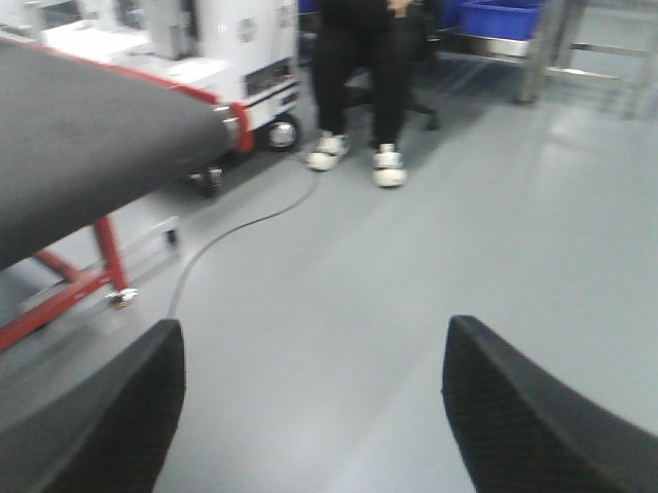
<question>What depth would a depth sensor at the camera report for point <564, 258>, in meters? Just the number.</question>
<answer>1.74</answer>
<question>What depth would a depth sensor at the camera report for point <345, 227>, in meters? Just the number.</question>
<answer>1.91</answer>
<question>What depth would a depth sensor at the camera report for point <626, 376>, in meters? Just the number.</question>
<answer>1.33</answer>
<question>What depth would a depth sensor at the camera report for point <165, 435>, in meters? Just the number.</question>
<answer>0.11</answer>
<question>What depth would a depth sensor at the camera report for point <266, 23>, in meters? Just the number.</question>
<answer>2.05</answer>
